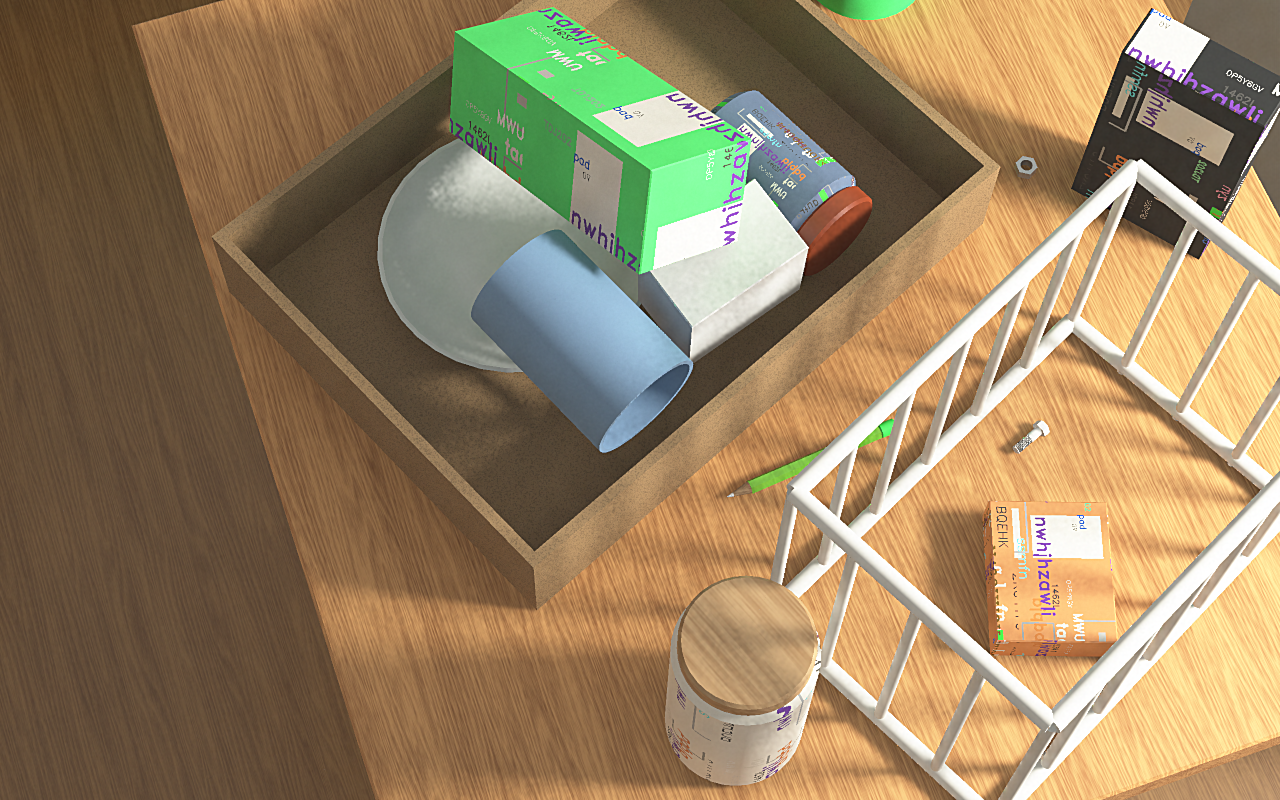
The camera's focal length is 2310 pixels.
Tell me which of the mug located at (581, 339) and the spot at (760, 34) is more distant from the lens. The spot at (760, 34)
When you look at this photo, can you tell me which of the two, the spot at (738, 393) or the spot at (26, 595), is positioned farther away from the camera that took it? The spot at (26, 595)
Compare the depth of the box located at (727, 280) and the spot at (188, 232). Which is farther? The spot at (188, 232)
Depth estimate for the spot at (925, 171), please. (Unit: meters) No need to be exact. 1.5 m
